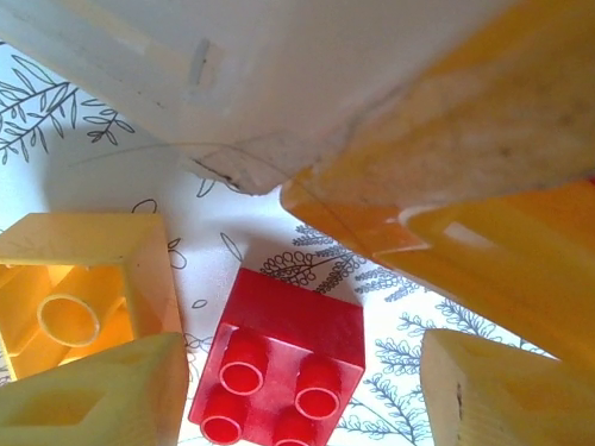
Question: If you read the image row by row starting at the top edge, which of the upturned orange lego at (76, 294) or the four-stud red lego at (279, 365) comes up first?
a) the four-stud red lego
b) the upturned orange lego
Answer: b) the upturned orange lego

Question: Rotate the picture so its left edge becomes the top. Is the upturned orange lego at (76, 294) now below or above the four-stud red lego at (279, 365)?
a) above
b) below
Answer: a) above

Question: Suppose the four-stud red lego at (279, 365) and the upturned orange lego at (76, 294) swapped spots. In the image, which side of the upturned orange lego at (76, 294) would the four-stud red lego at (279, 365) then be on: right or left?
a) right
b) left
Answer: b) left

